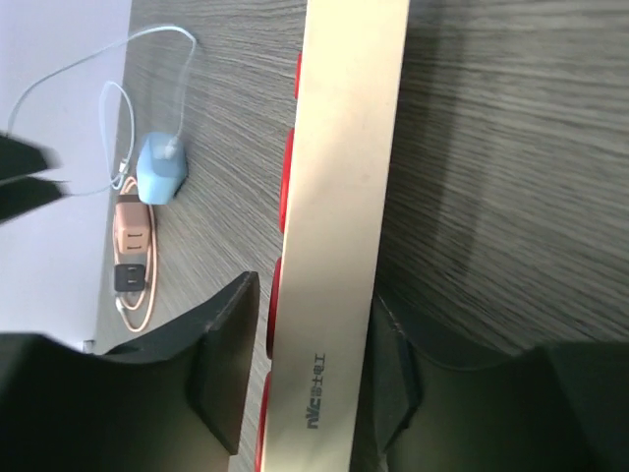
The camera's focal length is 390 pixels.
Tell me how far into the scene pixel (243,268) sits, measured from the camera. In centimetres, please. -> 23.2
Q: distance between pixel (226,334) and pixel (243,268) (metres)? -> 0.137
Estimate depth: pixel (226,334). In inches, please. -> 3.8
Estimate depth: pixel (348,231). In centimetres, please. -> 10.9
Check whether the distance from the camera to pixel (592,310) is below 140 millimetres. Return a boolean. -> true
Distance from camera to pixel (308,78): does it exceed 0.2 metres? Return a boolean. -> false
